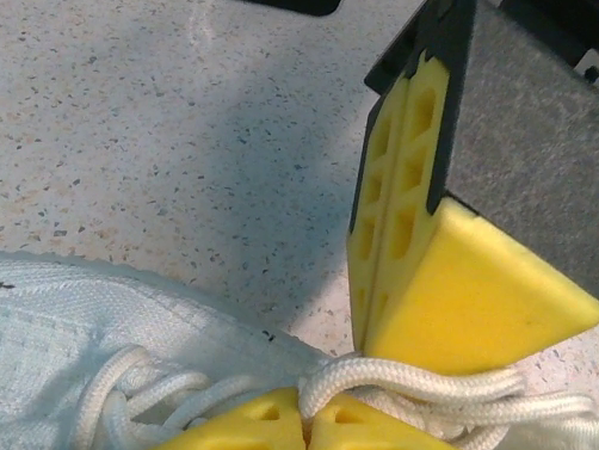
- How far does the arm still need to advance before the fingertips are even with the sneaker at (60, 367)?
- 2.6 cm
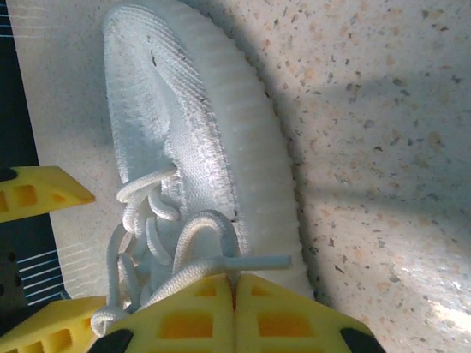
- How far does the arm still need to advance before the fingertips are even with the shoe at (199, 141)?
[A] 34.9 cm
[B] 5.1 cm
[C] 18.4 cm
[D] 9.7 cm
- B
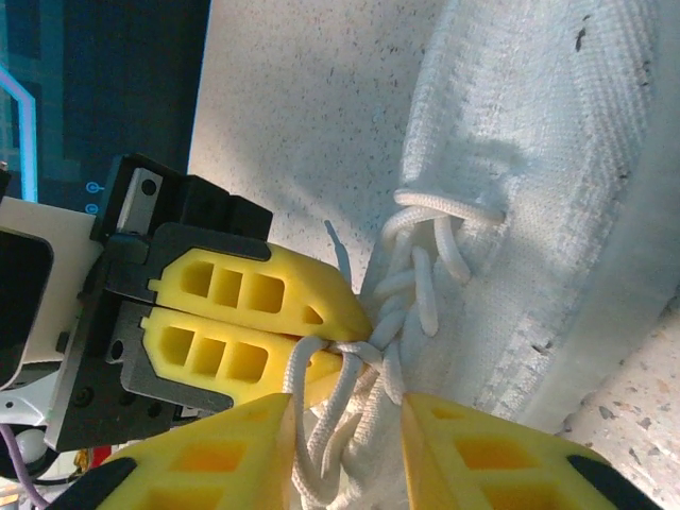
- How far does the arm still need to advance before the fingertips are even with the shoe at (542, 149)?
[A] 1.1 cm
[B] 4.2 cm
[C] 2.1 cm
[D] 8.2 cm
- B
